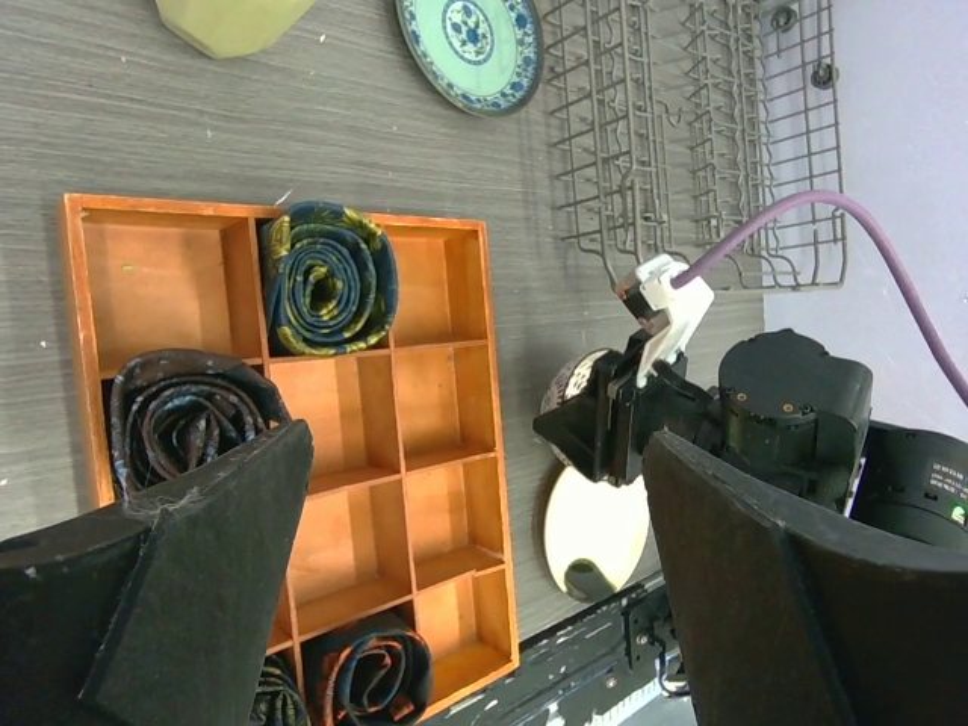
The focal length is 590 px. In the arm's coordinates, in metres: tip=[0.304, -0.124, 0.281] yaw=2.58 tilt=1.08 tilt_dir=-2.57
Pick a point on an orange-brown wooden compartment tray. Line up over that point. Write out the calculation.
Orange-brown wooden compartment tray: at (404, 533)
Going straight down, the gripper lands at: (237, 409)
Gap right in the picture ≈ 0.119 m
Gap up in the picture ≈ -0.086 m
Picture right, in the arm's axes = (cos(yaw), sin(yaw)) = (cos(2.58), sin(2.58)) = (-0.846, 0.533)
Picture up, in the arm's axes = (-sin(yaw), cos(yaw)) = (-0.533, -0.846)
Move = gap right × picture right + gap up × picture up = 0.119 × (-0.846, 0.533) + (-0.086) × (-0.533, -0.846) = (-0.055, 0.136) m
Target = tip + move = (0.304, -0.124) + (-0.055, 0.136) = (0.249, 0.012) m
Length of the move = √((-0.055)² + 0.136²) = 0.147 m
Lined up before the move (within 0.02 m)? 0.147 ≥ 0.02, so no
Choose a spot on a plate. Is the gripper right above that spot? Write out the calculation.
Plate: at (478, 49)
Going straight down, the gripper lands at: (237, 409)
Gap right in the picture ≈ 0.203 m
Gap up in the picture ≈ 0.298 m
Picture right, in the arm's axes = (cos(yaw), sin(yaw)) = (cos(2.58), sin(2.58)) = (-0.846, 0.533)
Picture up, in the arm's axes = (-sin(yaw), cos(yaw)) = (-0.533, -0.846)
Move = gap right × picture right + gap up × picture up = 0.203 × (-0.846, 0.533) + 0.298 × (-0.533, -0.846) = (-0.331, -0.144) m
Target = tip + move = (0.304, -0.124) + (-0.331, -0.144) = (-0.027, -0.268) m
Length of the move = √((-0.331)² + (-0.144)²) = 0.361 m
Lined up (within 0.02 m)? 0.361 ≥ 0.02, so no
